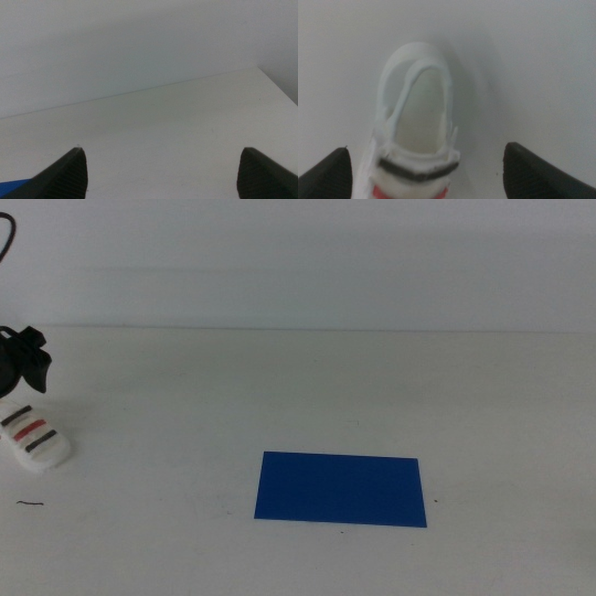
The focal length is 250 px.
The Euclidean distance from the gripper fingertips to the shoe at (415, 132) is 0.053 m.
